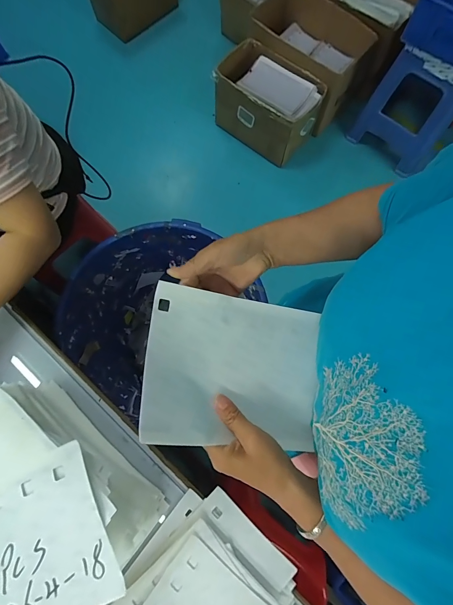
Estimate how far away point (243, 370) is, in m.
0.343
